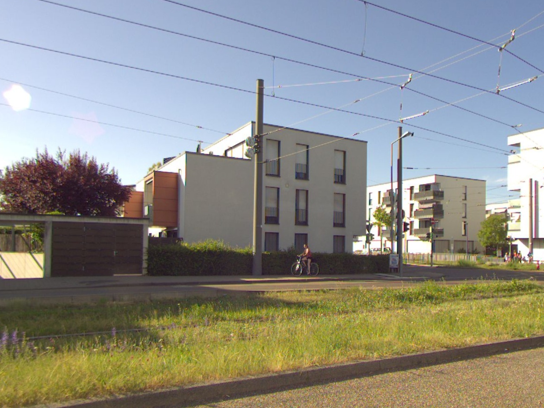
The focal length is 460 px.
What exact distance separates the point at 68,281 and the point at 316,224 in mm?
17562

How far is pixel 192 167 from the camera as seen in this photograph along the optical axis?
26.9 meters

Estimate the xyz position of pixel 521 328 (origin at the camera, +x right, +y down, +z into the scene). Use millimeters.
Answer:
(3851, 1844, 6903)

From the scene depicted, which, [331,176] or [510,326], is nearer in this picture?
[510,326]

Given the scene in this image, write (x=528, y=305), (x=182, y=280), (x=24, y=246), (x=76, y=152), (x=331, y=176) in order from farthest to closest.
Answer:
(x=331, y=176) > (x=76, y=152) > (x=24, y=246) > (x=182, y=280) > (x=528, y=305)

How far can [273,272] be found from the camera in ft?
80.3

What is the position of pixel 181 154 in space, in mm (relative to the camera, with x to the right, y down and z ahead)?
(-5273, -2727, 27002)

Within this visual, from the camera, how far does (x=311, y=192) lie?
31.1 metres

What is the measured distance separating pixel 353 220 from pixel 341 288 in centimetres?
1878

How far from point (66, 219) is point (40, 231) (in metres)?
3.69

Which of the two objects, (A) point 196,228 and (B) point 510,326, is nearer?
(B) point 510,326

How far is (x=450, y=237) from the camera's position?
75.3m

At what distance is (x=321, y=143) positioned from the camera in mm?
31828

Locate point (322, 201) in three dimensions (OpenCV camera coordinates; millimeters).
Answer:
(3485, -144, 31495)

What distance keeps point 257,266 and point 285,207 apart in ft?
22.8

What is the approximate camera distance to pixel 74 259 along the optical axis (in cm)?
2022

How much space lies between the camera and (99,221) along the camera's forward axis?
68.1ft

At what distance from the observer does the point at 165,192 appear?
27261mm

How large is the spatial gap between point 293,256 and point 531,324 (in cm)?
1841

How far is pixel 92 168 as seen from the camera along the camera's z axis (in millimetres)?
28125

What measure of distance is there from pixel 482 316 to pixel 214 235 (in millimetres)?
20739

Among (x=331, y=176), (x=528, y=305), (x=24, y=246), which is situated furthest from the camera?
(x=331, y=176)
